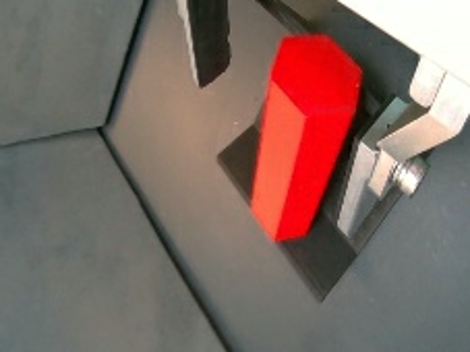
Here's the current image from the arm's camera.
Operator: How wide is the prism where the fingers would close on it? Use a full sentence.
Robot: The physical width of the prism comes out to 0.045 metres.
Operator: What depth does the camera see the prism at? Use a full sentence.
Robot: The z-distance from the camera to the prism is 0.160 metres.
